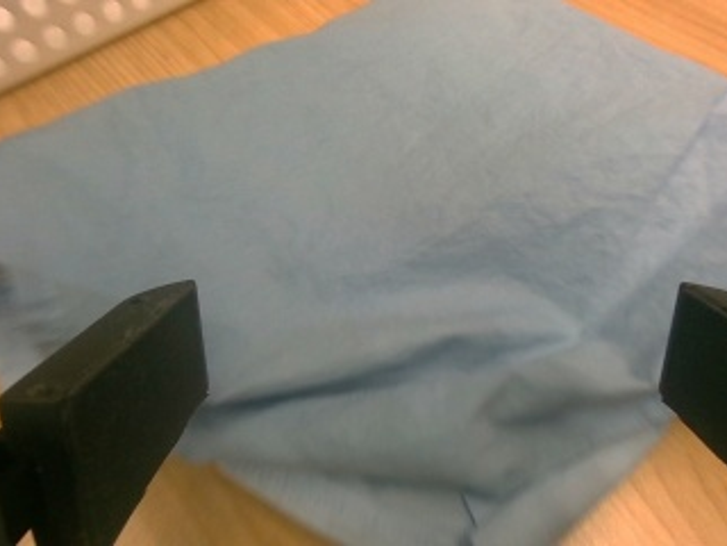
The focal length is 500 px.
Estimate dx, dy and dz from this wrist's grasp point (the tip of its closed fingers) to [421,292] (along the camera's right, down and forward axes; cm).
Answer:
(0.4, 0.0, 4.2)

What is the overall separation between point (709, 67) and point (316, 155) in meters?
0.183

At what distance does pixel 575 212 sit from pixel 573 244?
11 mm

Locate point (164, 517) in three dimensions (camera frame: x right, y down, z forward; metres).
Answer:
(-0.053, 0.066, 0.135)

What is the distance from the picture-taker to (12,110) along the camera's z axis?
0.733 ft

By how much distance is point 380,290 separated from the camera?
6.12 inches

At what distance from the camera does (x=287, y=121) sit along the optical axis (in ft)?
0.640

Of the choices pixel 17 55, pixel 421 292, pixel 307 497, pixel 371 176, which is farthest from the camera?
pixel 17 55

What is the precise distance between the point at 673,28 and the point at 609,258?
15.4 cm

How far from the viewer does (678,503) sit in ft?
0.422

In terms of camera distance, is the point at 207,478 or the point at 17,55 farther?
the point at 17,55

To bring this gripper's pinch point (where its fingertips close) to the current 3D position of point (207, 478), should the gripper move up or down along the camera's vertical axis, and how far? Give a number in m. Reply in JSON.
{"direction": "down", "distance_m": 0.049}

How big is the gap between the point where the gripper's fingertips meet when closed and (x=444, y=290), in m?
0.044

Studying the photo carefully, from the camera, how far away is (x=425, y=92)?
0.197 metres

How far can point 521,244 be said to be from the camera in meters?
0.160

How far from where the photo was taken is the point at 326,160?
18.3 centimetres

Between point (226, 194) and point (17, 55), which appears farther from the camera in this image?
point (17, 55)

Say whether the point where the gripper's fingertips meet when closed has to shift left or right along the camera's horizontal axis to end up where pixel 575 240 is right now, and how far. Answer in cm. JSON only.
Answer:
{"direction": "right", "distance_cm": 5.5}

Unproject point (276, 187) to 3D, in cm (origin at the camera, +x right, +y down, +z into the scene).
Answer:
(-3.1, -3.0, 17.8)

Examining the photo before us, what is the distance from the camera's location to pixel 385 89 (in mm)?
200

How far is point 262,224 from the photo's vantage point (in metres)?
0.170

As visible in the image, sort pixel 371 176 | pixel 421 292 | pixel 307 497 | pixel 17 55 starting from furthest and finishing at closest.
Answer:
pixel 17 55, pixel 371 176, pixel 421 292, pixel 307 497

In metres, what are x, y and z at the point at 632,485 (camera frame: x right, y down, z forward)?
(0.074, 0.058, 0.131)

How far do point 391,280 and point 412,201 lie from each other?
3.1 cm

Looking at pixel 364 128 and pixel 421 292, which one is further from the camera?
pixel 364 128

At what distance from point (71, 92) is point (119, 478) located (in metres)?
0.218

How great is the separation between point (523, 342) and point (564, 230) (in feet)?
0.150
